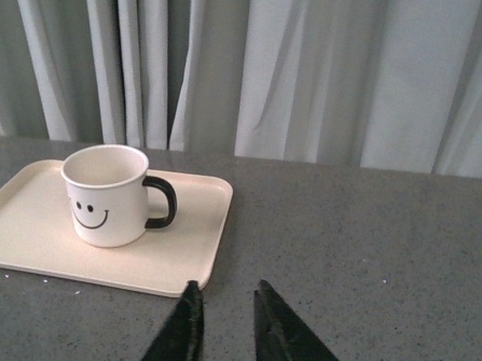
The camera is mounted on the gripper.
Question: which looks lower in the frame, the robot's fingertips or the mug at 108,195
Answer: The robot's fingertips are lower in the frame.

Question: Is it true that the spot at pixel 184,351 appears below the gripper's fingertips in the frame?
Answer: Yes.

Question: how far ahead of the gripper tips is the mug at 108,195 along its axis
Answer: About 304 mm along the axis.

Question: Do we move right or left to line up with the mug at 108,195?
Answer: Confirmed: left.

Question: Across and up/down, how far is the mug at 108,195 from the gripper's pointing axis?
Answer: The gripper should go 96 mm left and 149 mm down.

